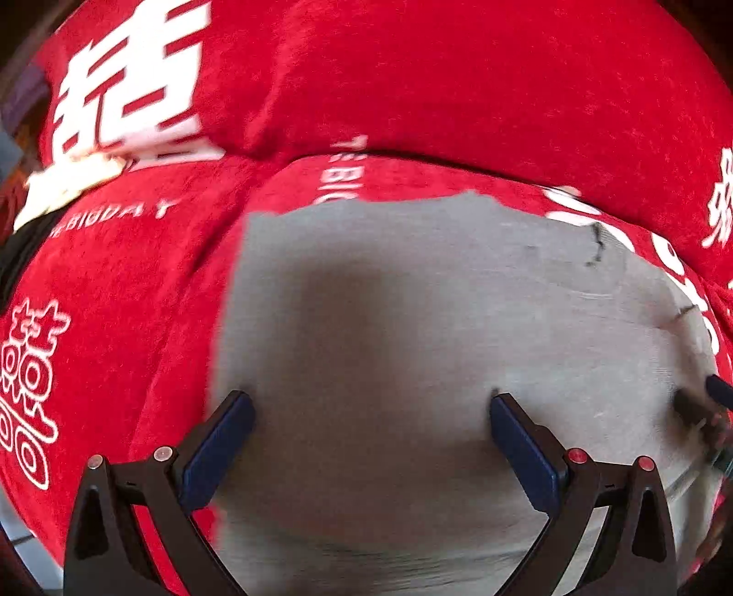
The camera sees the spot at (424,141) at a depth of 0.21 meters.
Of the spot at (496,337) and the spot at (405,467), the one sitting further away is the spot at (496,337).
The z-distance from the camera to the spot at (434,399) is 0.11 meters.
